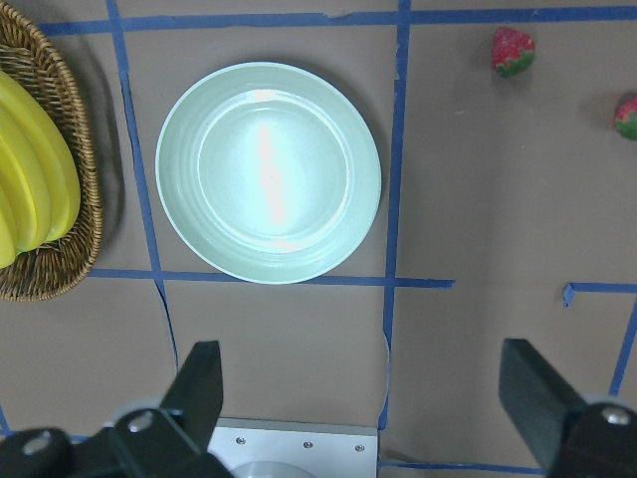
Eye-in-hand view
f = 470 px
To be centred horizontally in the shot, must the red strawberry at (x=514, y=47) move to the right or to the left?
left
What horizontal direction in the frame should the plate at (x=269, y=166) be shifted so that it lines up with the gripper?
right
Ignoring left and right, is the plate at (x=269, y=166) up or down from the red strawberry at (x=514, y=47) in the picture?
down
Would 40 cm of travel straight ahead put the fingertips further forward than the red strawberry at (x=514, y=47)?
yes
